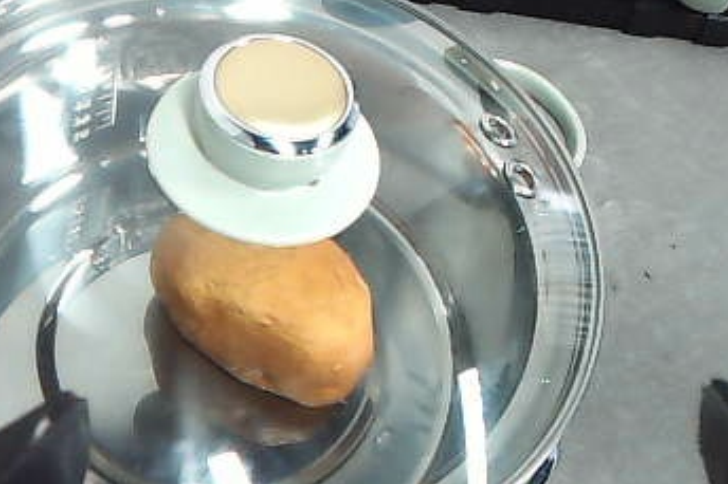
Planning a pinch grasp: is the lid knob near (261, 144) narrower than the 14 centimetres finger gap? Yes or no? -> yes
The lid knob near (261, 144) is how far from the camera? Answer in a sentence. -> The photo places the lid knob near (261, 144) at a depth of 26.5 centimetres.
